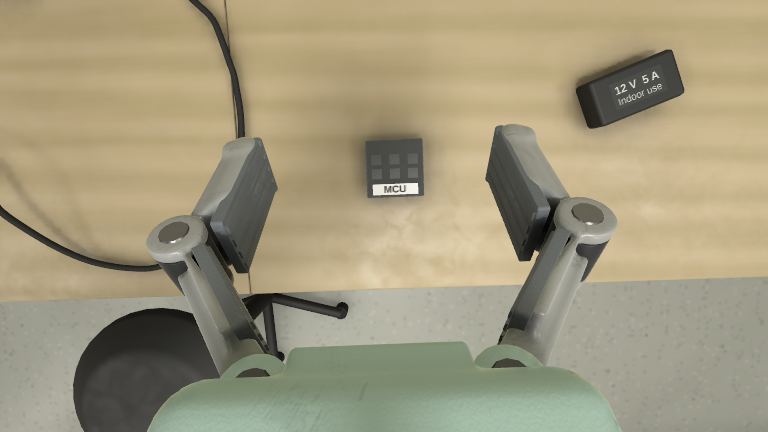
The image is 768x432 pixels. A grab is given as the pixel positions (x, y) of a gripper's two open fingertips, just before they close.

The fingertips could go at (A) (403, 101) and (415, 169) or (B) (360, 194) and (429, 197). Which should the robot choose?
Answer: B

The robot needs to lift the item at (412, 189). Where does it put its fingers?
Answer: [[359, 169], [430, 167]]

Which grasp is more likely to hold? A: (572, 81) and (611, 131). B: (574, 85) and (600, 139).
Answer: A

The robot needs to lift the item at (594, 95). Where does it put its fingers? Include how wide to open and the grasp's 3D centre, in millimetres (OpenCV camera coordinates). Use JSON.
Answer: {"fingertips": [[612, 62], [631, 122]], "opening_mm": 76, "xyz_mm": [288, -149, 434]}

